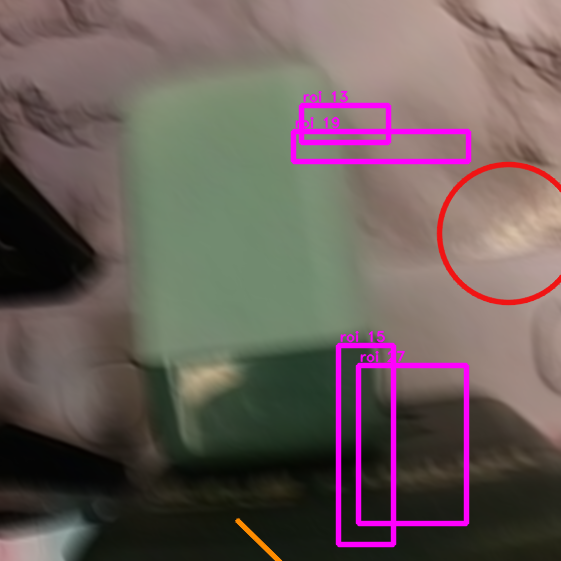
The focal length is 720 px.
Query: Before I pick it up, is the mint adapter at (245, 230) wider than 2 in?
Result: No
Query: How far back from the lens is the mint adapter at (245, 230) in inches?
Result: 3.0 in
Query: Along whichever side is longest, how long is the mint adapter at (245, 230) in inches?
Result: 1.7 in
